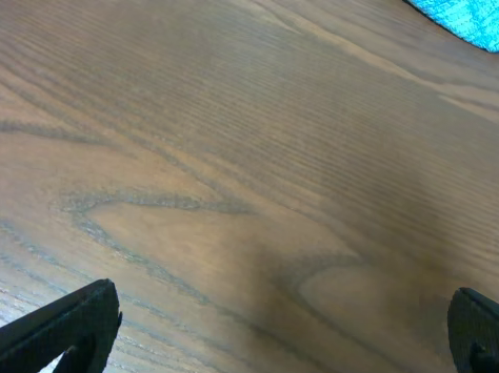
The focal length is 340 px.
Work out how far the gripper fingertips are from the cloth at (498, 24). (Unit: cm) Leave out the unit.
39.0

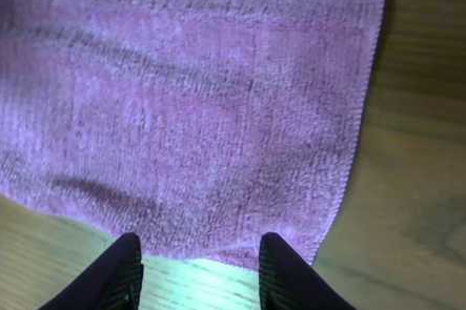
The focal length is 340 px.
Work out how far the gripper fingertips are from the cloth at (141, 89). (Unit: cm) Leave out the unit.
13.3

